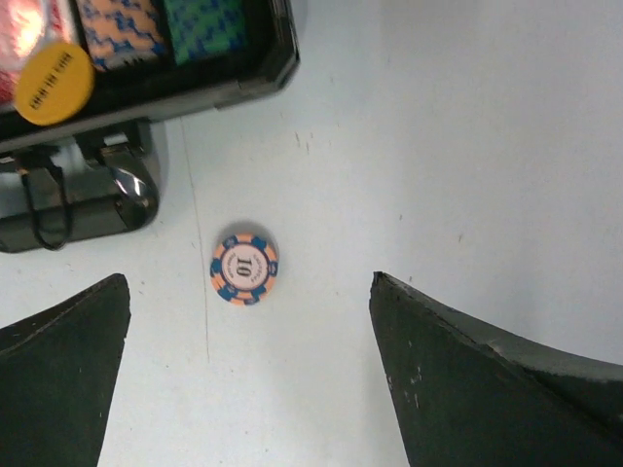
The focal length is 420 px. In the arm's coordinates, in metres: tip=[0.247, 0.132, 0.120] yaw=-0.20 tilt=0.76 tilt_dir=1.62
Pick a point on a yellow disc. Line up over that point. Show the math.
Yellow disc: pixel (56, 82)
Going straight down, the gripper lands at: (290, 238)
Gap right in the picture ≈ -0.117 m
Gap up in the picture ≈ 0.087 m
Picture right, in the arm's axes = (cos(yaw), sin(yaw)) = (cos(-0.20), sin(-0.20)) = (0.980, -0.199)
Picture up, in the arm's axes = (-sin(yaw), cos(yaw)) = (0.199, 0.980)
Move = gap right * picture right + gap up * picture up = -0.117 * (0.980, -0.199) + 0.087 * (0.199, 0.980) = (-0.097, 0.109) m
New position = tip + move = (0.247, 0.132) + (-0.097, 0.109) = (0.150, 0.241) m
Length of the move = sqrt((-0.097)^2 + 0.109^2) = 0.146 m
Lined up already (within 0.02 m)? 0.146 >= 0.02, so no
